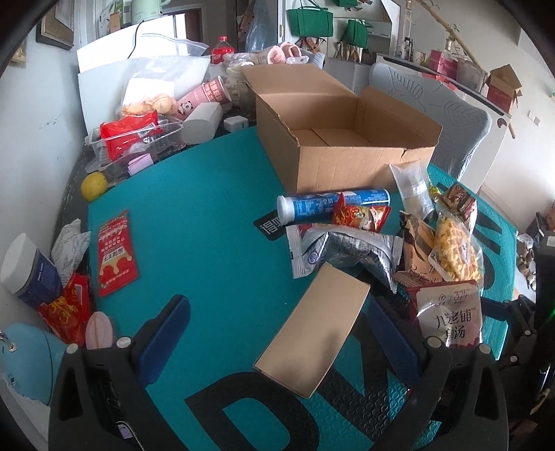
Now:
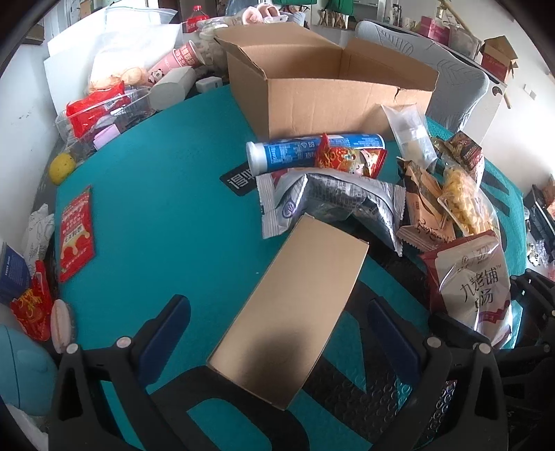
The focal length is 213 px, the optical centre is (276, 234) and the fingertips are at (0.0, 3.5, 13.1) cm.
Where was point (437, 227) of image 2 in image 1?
[426, 271]
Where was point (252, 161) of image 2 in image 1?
[282, 212]
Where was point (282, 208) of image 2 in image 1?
[307, 255]
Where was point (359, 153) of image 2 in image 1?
[368, 211]
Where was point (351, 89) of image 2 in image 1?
[365, 154]
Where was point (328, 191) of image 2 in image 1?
[343, 245]
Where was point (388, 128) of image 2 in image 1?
[394, 183]
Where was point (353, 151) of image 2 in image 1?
[363, 210]
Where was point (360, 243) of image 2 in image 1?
[364, 285]
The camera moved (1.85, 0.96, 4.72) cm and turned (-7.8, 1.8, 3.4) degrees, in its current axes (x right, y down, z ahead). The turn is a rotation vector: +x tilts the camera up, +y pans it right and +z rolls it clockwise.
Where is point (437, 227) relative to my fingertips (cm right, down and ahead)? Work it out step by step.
In image 1: (426, 271)
Lens distortion: large, but it mostly cancels out here
Corrected for the turn = (426, 271) rotated by (7.8, -1.8, -3.4) degrees = (416, 233)
Shift in x = 416 - 437 = -21 px
Pixels from centre = 416 - 276 = 140 px
Depth = (focal length · move right - pixels from centre · move ahead) / shift = (213 · 1.85 - 140 · 4.72) / (-21) = (394.05 - 660.8) / (-21) = -266.75 / (-21) = 12.7 cm
Right of the camera ≈ 12.1 cm
Down from the camera ≈ -0.5 cm
From the fingertips = (right, down, depth) - fingertips = (12.1, -0.5, 12.7) - (0.0, 3.5, 13.1) = (12.1, -4.0, -0.4) cm
Between the fingers? no
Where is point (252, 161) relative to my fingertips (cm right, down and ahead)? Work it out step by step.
In image 1: (282, 212)
Lens distortion: too large to triangulate
Depth by eye ≈ 17.4 cm
Right of the camera ≈ -2.1 cm
Down from the camera ≈ -6.3 cm
From the fingertips = (right, down, depth) - fingertips = (-2.1, -6.3, 17.4) - (0.0, 3.5, 13.1) = (-2.1, -9.8, 4.3) cm
Between the fingers? no
